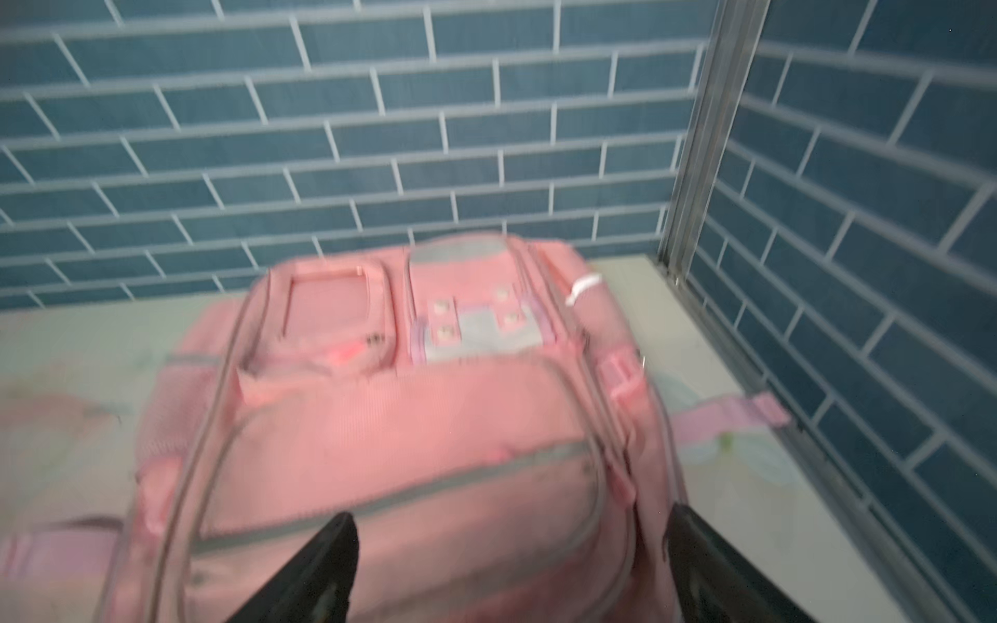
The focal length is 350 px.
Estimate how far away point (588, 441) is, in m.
0.214
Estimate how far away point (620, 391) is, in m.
0.261
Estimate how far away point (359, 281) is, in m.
0.351
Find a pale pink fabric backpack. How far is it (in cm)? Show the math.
Position in the image: (427, 390)
Opposite edges: (142, 428), (668, 428)
Size in pixels = 668 - 142 = 526 px
Actual size ≈ 35.2 cm
Distance = focal length × actual size / size in pixels = 350 × 35.2 / 526 = 23.4 cm
